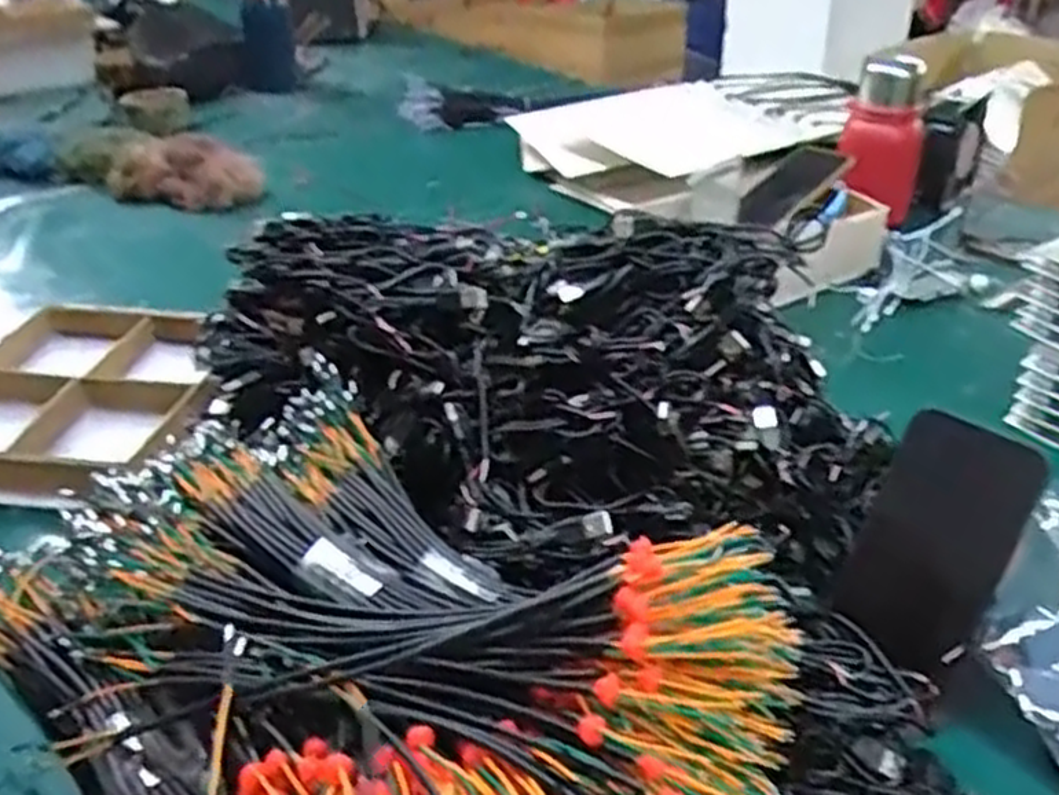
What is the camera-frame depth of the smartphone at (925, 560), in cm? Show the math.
Opposite edges: (995, 432), (886, 657)
Actual size across the view ~ 13.4 cm
Apparent size = sqrt((995 - 886)**2 + (657 - 432)**2) = 250 px
Focal length ~ 980 px
Depth = focal length * actual size / apparent size = 980 * 13.4 / 250 = 52.5 cm
